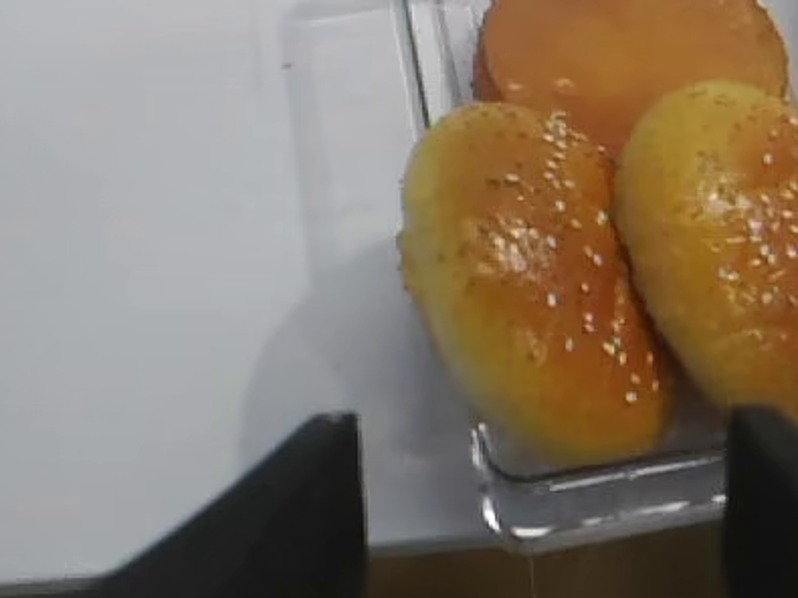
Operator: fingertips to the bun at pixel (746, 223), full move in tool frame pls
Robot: right by 4.8cm, up by 0.2cm, forward by 11.2cm
